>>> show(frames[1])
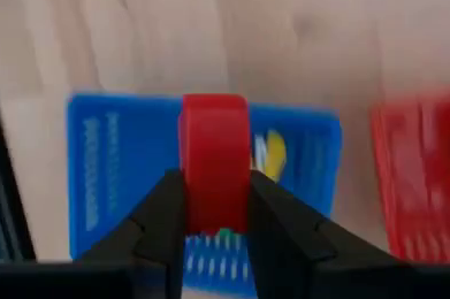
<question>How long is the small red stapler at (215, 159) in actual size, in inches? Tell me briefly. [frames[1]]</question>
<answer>About 1.4 in, I think.</answer>
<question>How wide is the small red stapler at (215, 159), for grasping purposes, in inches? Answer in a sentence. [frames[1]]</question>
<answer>I'd put it at 0.7 in.</answer>
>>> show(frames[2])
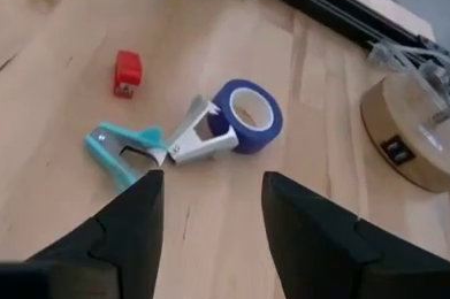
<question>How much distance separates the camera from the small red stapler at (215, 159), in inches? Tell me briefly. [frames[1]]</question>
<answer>Close to 3.7 in.</answer>
